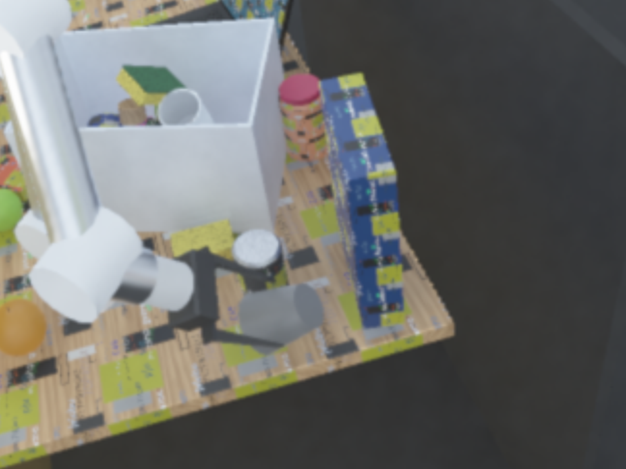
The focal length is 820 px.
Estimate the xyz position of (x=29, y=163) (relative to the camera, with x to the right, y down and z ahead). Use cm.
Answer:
(-28.7, -7.0, 80.3)

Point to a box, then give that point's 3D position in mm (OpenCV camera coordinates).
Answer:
(364, 199), at (58, -41, 962)

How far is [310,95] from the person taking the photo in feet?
4.17

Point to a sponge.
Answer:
(147, 83)

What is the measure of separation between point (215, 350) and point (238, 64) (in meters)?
0.49

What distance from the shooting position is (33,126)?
794 mm

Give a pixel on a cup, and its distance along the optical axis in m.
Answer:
[281,315], 1.014 m

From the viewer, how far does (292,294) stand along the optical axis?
1013 millimetres

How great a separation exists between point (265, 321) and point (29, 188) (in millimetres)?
343

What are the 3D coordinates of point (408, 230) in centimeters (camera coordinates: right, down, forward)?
(23.4, -1.4, 213.5)

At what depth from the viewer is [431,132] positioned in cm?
169.7

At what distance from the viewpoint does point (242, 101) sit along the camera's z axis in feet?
4.62

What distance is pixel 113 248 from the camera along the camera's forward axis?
2.629ft

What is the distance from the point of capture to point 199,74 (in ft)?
4.50

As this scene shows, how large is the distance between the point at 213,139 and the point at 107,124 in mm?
213

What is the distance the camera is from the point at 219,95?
1.40 metres

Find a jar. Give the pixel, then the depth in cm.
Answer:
(302, 118), 129.4 cm

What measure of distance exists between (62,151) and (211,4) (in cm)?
100.3
